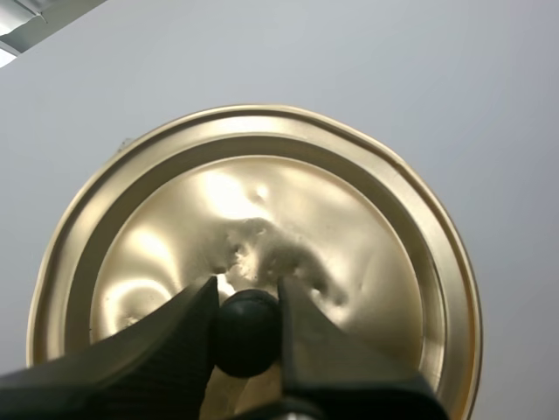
### Where along the depth axis is the spot at column 172, row 55, counting from the camera? Answer in mm. Return JSON.
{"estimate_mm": 326}

### Where along the depth axis is the spot at column 538, row 199, counting from the camera? Answer in mm. Return JSON.
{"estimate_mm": 273}

### Where along the depth axis is the spot at column 328, row 109, counting from the camera? Answer in mm. Return JSON.
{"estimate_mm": 301}

### Where along the depth axis is the spot at column 236, row 16, counting from the camera? Answer in mm. Return JSON.
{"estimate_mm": 332}

